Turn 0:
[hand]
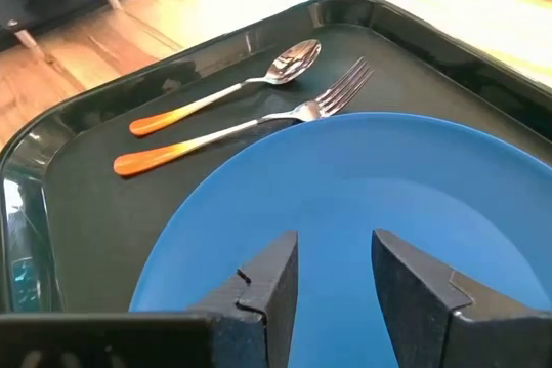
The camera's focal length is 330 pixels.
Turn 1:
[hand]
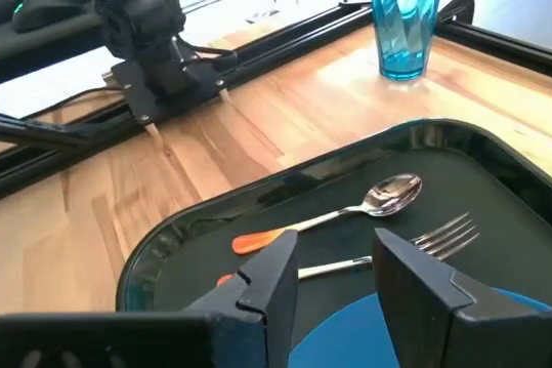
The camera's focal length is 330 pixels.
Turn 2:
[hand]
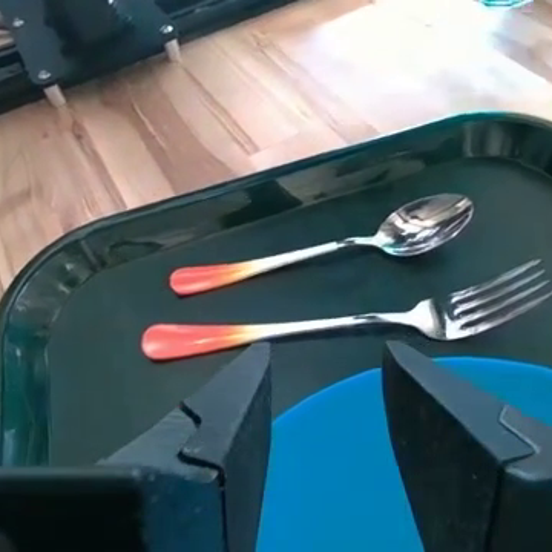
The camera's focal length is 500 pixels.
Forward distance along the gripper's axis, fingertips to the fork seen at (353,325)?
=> 139 millimetres.
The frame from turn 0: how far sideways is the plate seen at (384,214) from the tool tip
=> Right by 37 millimetres.
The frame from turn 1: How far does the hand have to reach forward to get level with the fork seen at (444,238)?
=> 143 millimetres.
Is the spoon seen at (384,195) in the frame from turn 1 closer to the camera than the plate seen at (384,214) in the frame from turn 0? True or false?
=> False.
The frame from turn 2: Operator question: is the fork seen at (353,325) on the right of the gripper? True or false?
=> True.
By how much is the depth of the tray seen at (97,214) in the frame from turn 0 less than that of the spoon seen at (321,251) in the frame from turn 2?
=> 58 millimetres.
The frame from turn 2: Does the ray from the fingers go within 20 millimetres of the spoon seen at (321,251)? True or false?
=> False.
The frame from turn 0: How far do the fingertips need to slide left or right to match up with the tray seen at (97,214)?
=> Left by 155 millimetres.
